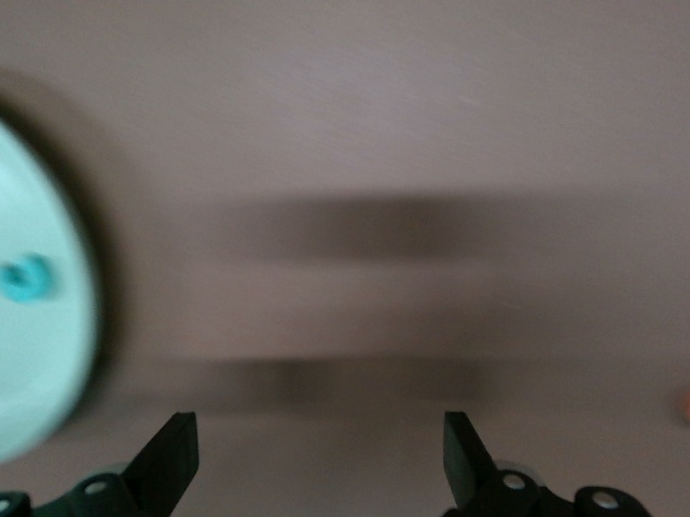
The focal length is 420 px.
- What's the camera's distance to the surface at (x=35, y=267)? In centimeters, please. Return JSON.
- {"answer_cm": 19.5}
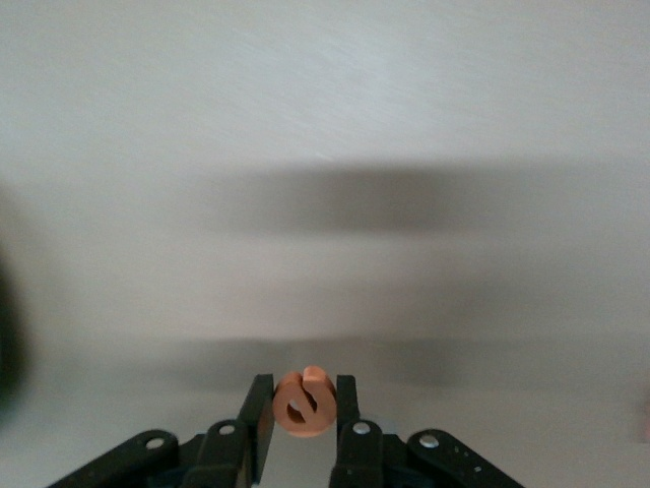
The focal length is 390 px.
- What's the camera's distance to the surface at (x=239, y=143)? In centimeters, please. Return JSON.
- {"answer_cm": 17.2}
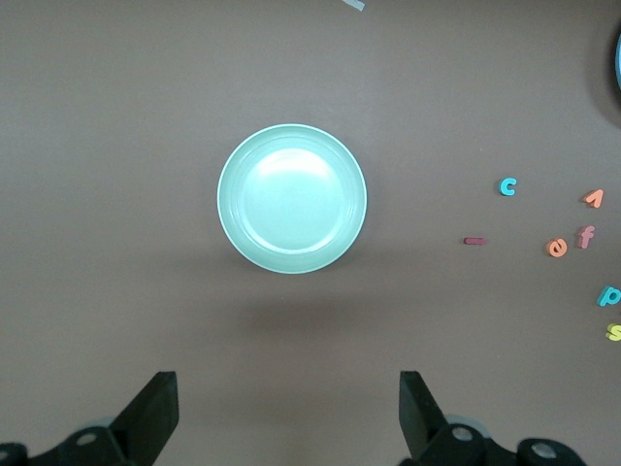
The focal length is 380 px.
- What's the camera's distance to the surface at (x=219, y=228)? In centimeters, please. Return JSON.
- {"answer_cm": 52.6}
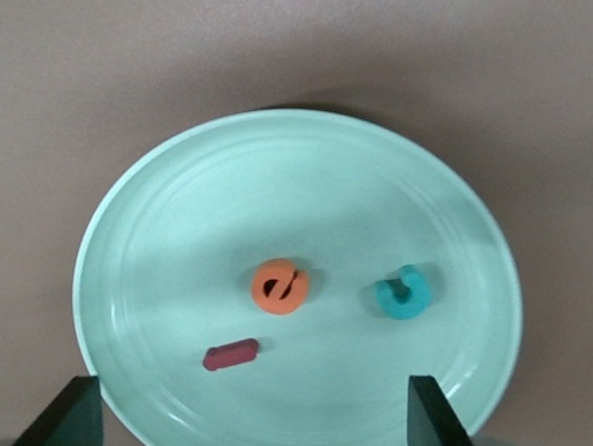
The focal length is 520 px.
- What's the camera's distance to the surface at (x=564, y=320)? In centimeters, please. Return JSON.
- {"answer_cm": 24.9}
